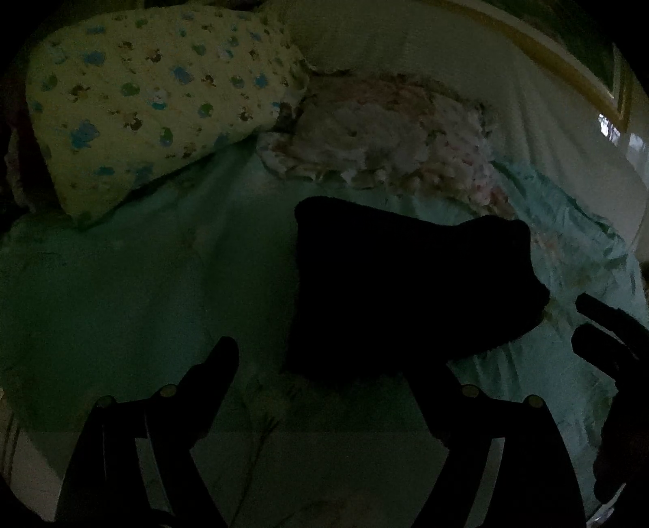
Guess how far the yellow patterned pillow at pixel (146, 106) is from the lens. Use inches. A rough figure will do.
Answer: Its depth is about 8 inches.
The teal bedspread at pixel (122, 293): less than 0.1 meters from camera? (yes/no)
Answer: No.
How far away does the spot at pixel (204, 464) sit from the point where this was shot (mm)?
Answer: That's 115 millimeters.
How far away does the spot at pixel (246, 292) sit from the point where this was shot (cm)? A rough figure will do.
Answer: 21 centimeters, roughly.
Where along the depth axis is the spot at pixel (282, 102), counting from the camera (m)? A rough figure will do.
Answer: About 0.37 meters from the camera.
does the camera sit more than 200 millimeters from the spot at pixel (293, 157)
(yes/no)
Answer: Yes.
